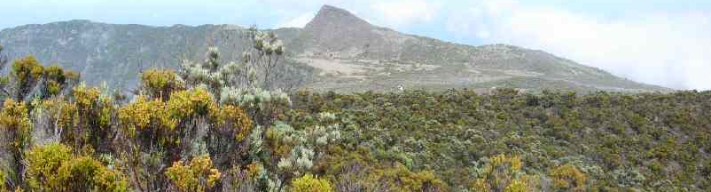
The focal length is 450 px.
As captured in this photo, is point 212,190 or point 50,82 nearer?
point 212,190

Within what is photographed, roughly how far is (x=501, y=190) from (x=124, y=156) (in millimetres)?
12622

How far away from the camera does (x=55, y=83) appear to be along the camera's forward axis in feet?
59.0

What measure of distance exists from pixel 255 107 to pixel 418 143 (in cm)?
2173

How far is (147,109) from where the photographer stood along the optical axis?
319 inches

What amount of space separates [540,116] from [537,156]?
9.55m

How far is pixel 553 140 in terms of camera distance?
38198 millimetres

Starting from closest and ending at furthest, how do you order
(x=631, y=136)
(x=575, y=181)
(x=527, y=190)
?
(x=527, y=190) < (x=575, y=181) < (x=631, y=136)

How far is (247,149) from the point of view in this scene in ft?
39.6

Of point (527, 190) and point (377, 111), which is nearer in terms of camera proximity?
point (527, 190)

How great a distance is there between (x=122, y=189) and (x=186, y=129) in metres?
2.27

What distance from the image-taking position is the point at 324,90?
69179 millimetres

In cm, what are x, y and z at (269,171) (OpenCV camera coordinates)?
(-276, 239, 1433)

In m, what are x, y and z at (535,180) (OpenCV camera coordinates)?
(7.24, 3.39, 18.64)

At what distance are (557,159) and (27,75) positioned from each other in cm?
3331

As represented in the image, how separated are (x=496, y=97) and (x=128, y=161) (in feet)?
145

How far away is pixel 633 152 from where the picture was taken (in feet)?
120

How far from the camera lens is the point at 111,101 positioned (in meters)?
9.91

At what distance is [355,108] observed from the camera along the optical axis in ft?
139

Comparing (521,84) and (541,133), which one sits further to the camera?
(521,84)

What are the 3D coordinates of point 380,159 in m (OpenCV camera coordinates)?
(1.65, 4.20, 30.06)

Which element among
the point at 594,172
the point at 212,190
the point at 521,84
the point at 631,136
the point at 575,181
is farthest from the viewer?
the point at 521,84

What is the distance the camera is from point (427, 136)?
36.2 metres
